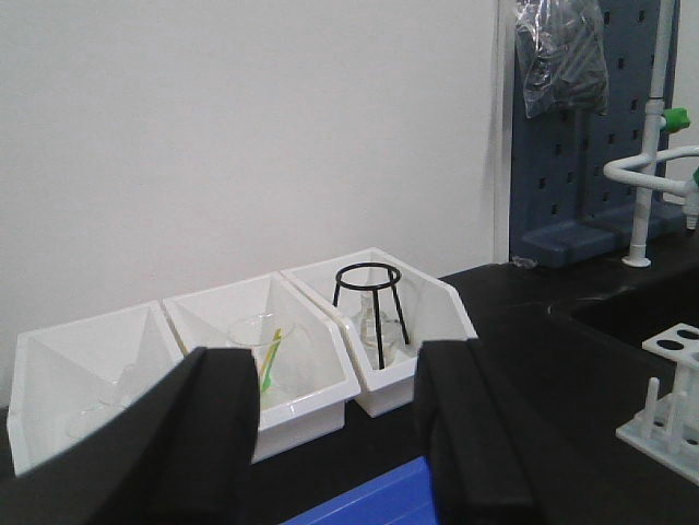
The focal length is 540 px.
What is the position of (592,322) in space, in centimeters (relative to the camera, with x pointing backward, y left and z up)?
(-79.2, -37.5, -12.1)

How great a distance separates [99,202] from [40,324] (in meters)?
0.169

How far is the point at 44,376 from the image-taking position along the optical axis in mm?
584

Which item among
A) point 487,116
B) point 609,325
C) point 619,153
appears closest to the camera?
point 609,325

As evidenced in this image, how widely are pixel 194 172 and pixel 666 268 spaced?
2.604 feet

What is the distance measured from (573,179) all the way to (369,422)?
65.7 centimetres

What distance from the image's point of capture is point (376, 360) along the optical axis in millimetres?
643

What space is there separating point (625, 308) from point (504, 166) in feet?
0.989

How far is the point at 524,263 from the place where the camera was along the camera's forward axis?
0.968m

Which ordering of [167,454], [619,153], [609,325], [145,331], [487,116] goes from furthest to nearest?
[619,153], [487,116], [609,325], [145,331], [167,454]

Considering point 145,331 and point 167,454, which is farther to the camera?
point 145,331

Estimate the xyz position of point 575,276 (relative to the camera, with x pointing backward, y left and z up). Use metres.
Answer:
(-0.923, -0.407, -0.063)

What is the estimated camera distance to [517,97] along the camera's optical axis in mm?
899

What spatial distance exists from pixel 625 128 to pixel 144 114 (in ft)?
2.860

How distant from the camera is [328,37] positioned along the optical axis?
29.84 inches

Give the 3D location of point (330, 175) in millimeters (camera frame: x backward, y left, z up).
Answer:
(-810, 10, 97)

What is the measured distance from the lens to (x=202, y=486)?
0.076 meters

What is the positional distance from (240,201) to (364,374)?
32.0 cm

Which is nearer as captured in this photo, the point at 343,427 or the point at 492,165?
the point at 343,427

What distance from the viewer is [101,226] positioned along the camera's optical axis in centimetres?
68.1

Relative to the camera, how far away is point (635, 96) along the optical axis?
1023 mm

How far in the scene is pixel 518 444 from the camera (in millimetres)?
84

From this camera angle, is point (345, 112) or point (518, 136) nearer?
point (345, 112)
